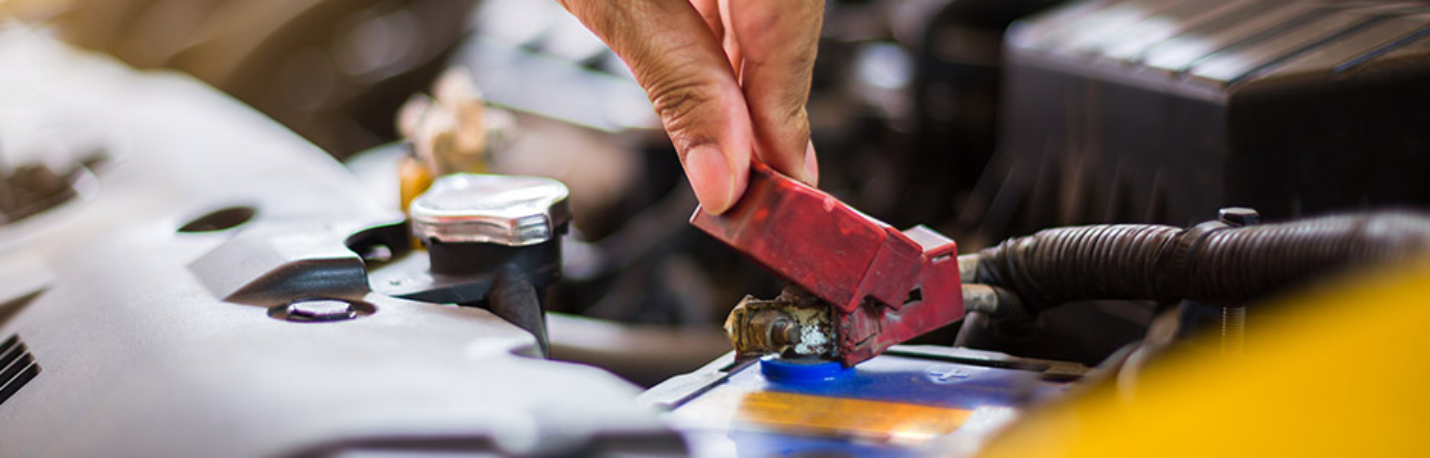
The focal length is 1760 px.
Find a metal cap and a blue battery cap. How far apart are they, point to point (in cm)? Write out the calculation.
Metal cap: pixel (491, 209), depth ~ 56.4 cm
Blue battery cap: pixel (802, 370), depth ~ 52.4 cm
Gap in the image plane ~ 10.9 cm
Depth gap = 56.4 - 52.4 = 4.0 cm
Distance = sqrt(gap in the image plane**2 + depth gap**2) = sqrt(10.9**2 + 4.0**2) = 11.6 cm
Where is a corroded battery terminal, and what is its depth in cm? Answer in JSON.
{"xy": [781, 325], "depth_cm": 51.9}
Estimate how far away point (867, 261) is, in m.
0.50
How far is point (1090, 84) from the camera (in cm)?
74.5
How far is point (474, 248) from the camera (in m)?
0.56
